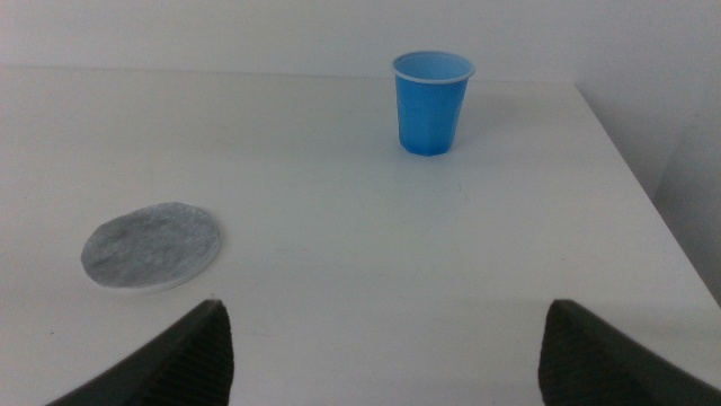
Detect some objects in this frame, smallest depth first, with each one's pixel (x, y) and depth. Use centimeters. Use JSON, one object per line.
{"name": "gray fabric pad", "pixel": [153, 248], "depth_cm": 35.1}
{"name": "blue plastic cup", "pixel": [430, 85], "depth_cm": 41.2}

